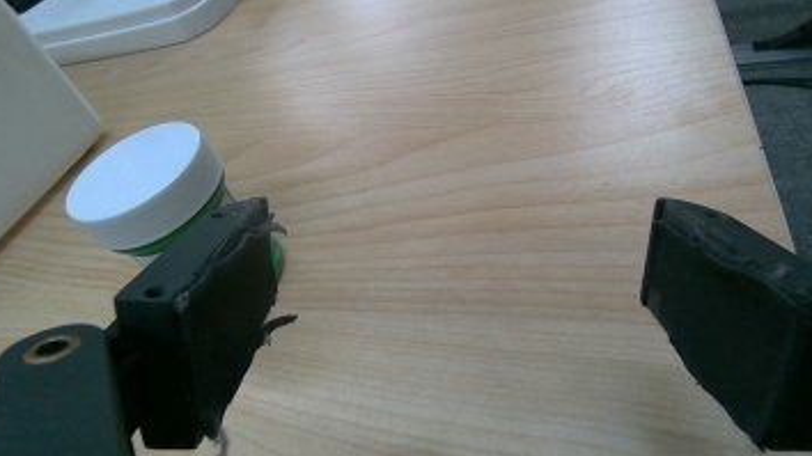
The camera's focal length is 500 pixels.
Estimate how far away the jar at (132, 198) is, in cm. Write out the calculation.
Physical size ~ 3.8 cm
Endpoints: (88, 233), (205, 141)
Apparent size = sqrt((205 - 88)**2 + (233 - 141)**2) = 149 px
Distance from the camera = focal length * physical size / apparent size = 500 * 3.8 / 149 = 12.8 cm
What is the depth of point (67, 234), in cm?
22.3
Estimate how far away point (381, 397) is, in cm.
12.9
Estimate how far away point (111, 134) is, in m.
0.28
